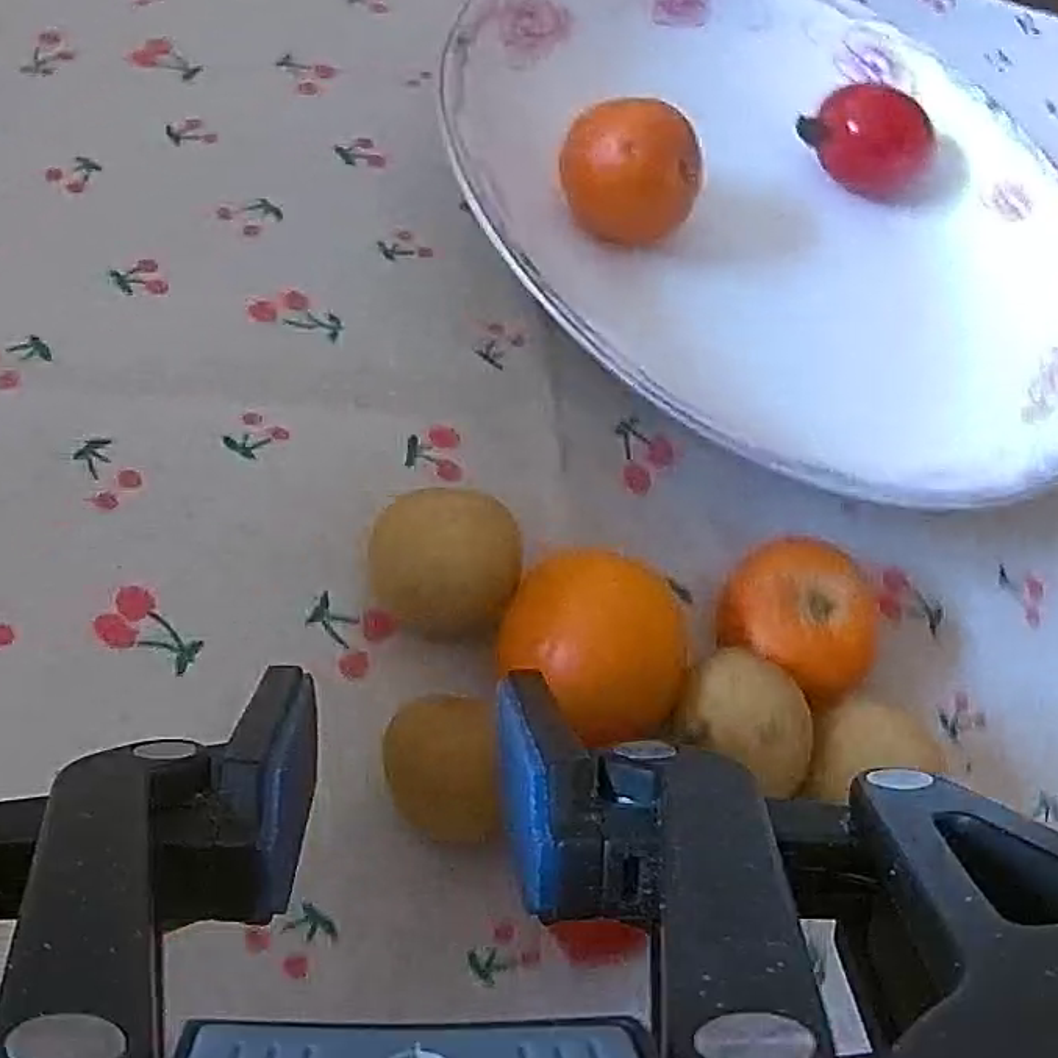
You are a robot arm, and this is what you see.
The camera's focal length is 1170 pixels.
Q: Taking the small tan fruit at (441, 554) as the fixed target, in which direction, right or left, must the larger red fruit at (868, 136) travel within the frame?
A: left
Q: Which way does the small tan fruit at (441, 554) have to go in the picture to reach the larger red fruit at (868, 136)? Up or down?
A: up
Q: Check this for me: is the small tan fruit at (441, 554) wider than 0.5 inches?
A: yes
